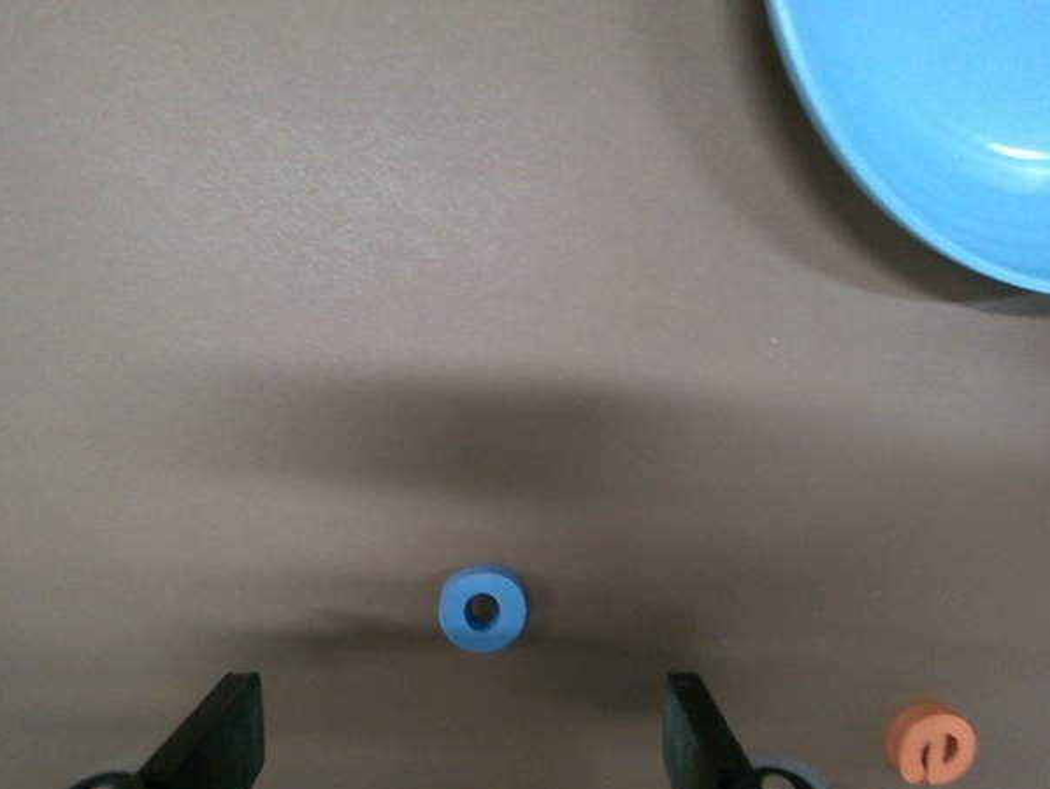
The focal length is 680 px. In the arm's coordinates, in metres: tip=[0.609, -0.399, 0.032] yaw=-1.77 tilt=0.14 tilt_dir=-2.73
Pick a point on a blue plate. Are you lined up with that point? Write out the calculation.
Blue plate: pixel (933, 95)
Going straight down, the gripper lands at: (462, 623)
Error right in the picture ≈ 0.132 m
Error up in the picture ≈ 0.143 m
Picture right, in the arm's axes = (cos(yaw), sin(yaw)) = (cos(-1.77), sin(-1.77)) = (-0.198, -0.980)
Picture up, in the arm's axes = (-sin(yaw), cos(yaw)) = (0.980, -0.198)
Move = error right × picture right + error up × picture up = 0.132 × (-0.198, -0.980) + 0.143 × (0.980, -0.198) = (0.114, -0.158) m
New position = tip + move = (0.609, -0.399) + (0.114, -0.158) = (0.723, -0.557) m
Distance to move = √(0.114² + (-0.158)²) = 0.195 m
Lined up (within 0.02 m)? 0.195 ≥ 0.02, so no
